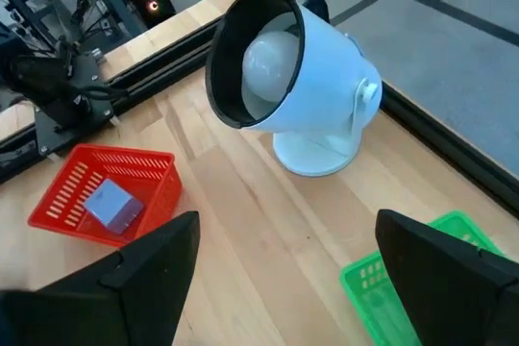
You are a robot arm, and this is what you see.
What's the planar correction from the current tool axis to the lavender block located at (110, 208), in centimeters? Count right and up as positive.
(-19.1, -11.5)
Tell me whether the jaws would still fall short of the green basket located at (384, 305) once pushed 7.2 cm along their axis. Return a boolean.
True
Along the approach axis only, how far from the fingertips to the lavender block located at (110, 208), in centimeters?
23.3
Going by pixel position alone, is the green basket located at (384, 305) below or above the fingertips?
Below
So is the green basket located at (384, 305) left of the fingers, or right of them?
right
